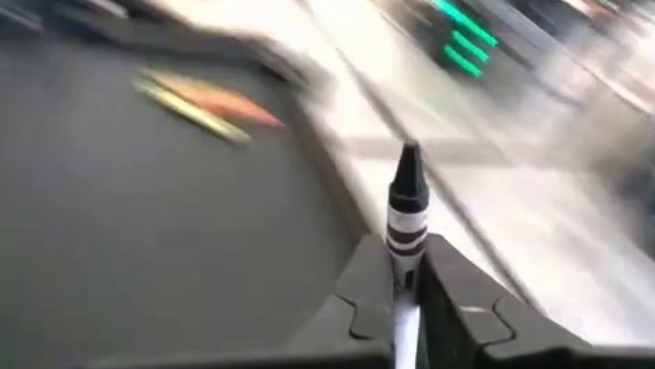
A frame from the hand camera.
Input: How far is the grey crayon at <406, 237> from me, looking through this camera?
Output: 95 mm.
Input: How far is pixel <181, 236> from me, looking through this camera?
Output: 364 mm.
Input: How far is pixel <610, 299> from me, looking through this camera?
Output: 1850 mm.
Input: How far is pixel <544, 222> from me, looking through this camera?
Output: 2139 mm.
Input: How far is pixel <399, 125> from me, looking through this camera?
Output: 2401 mm.
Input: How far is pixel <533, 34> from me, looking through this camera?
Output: 3032 mm.
